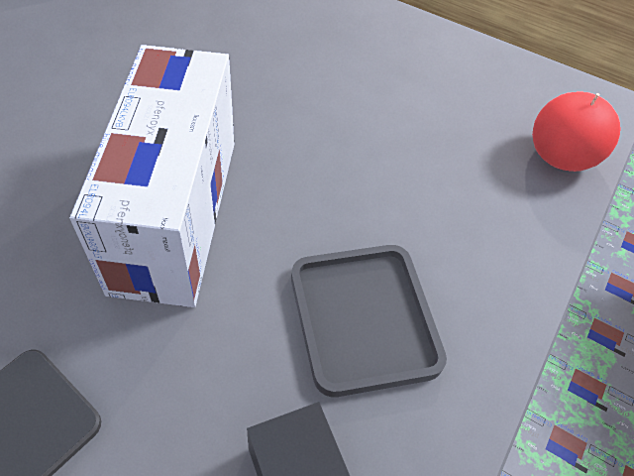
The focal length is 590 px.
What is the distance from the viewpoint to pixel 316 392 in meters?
0.383

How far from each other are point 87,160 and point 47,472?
0.247 meters

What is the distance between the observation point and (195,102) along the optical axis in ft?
1.283

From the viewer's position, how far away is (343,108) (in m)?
0.532

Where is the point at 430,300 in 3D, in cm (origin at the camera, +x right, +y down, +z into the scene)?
(8.1, 4.5, 42.8)

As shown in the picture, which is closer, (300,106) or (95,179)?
(95,179)

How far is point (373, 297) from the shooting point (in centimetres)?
42.2

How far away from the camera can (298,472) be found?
0.313 meters

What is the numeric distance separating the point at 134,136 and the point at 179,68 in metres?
0.069

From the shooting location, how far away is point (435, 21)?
613 mm

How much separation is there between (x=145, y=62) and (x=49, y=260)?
158 millimetres

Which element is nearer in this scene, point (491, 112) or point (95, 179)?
point (95, 179)

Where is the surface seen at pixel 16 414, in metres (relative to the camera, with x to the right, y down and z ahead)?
(-0.183, 0.107, 0.352)

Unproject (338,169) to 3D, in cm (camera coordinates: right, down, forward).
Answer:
(1.7, -5.7, 49.2)

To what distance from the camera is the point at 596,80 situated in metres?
0.577

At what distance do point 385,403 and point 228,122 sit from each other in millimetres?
236

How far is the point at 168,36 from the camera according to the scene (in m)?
0.573

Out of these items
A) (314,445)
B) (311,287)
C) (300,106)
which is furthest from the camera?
(300,106)

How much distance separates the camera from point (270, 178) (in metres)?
0.481

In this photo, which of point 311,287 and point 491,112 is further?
point 491,112

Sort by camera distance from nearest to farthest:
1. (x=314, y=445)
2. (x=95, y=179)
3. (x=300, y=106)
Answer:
(x=314, y=445)
(x=95, y=179)
(x=300, y=106)

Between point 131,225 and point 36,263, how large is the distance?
0.439ft

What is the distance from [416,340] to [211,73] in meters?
0.231
